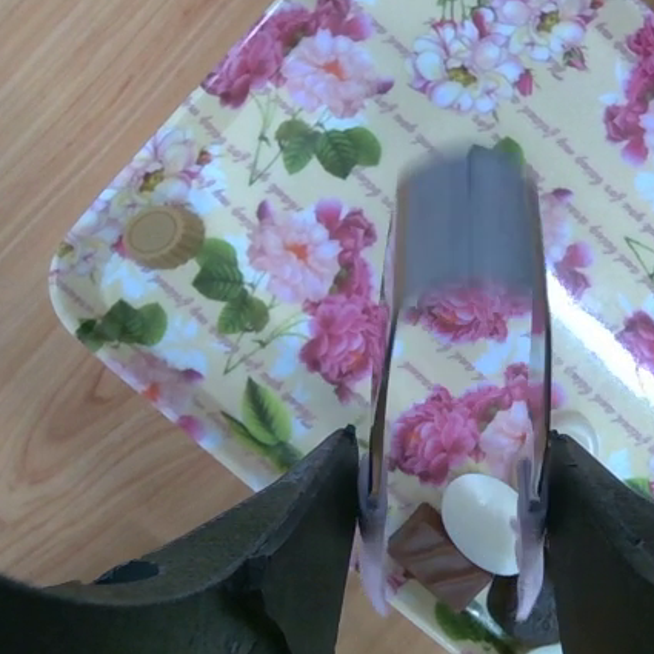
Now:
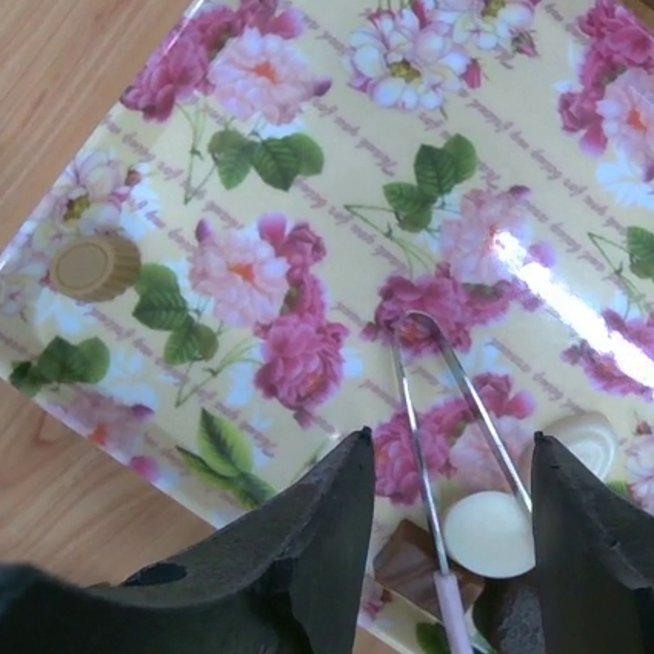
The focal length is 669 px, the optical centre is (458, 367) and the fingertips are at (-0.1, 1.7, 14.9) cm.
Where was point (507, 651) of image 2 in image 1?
[519, 637]
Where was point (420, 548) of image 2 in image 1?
[437, 530]
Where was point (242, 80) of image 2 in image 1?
[311, 76]
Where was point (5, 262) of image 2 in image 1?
[83, 224]
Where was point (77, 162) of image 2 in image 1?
[157, 138]
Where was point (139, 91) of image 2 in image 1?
[219, 78]
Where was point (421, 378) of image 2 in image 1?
[458, 363]
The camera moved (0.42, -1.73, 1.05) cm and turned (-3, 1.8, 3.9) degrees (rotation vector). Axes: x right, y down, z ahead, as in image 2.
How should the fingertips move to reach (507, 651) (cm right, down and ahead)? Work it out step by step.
In image 1: (519, 637)
Lens distortion: small
Corrected for the turn = (519, 637) rotated by (3, -1.8, -3.9) degrees = (514, 592)
Disparity in y = 592 - 651 = -59 px
Pixels from centre = 592 - 367 = 225 px
Depth = (focal length * move down - pixels from centre * move ahead) / disparity = (669 * (-1.73) - 225 * 1.05) / (-59) = (-1157.37 - 236.25) / (-59) = -1393.62 / (-59) = 23.6 cm
Right of the camera = (x - centre x) * depth / focal length = (507 - 458) * 23.6 / 669 = 1.7 cm
Down from the camera = (y - centre y) * depth / focal length = (651 - 367) * 23.6 / 669 = 10.0 cm
From the fingertips = (right, down, depth) - fingertips = (1.7, 10.0, 23.6) - (-0.1, 1.7, 14.9) = (1.8, 8.3, 8.7) cm
Between the fingers? no
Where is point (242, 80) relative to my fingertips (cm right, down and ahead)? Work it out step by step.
In image 1: (311, 76)
Lens distortion: small
Corrected for the turn = (311, 76) rotated by (3, -1.8, -3.9) degrees = (264, 43)
Disparity in y = 43 - 80 = -37 px
Pixels from centre = 43 - 367 = -324 px
Depth = (focal length * move down - pixels from centre * move ahead) / disparity = (669 * (-1.73) - (-324) * 1.05) / (-37) = (-1157.37 - (-340.2)) / (-37) = -817.17 / (-37) = 22.1 cm
Right of the camera = (x - centre x) * depth / focal length = (242 - 458) * 22.1 / 669 = -7.1 cm
Down from the camera = (y - centre y) * depth / focal length = (80 - 367) * 22.1 / 669 = -9.5 cm
From the fingertips = (right, down, depth) - fingertips = (-7.1, -9.5, 22.1) - (-0.1, 1.7, 14.9) = (-7.0, -11.2, 7.2) cm
Between the fingers? no
